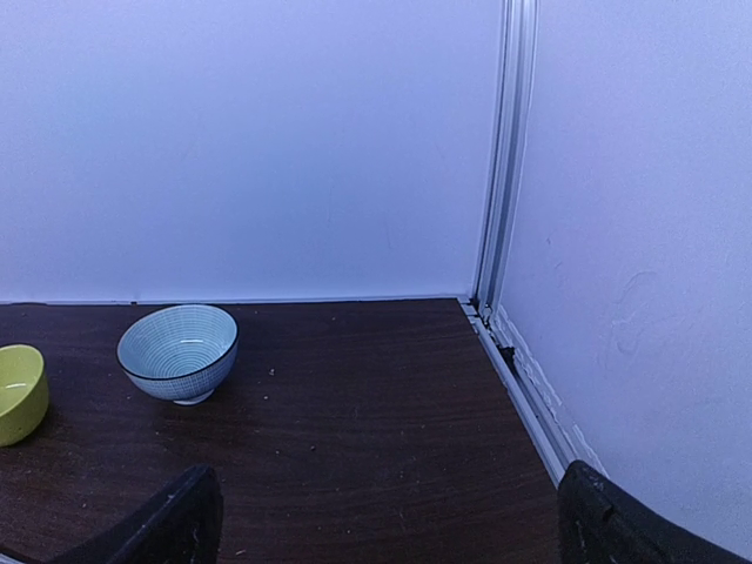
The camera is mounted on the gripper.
Along the gripper's pointing direction, would the blue bowl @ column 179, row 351 lie beyond a 10 cm advance?

yes

how much do we shift the wrist sideways to center the fingers on the blue bowl
No need to be exact.

For the blue bowl: 19 cm to the left.

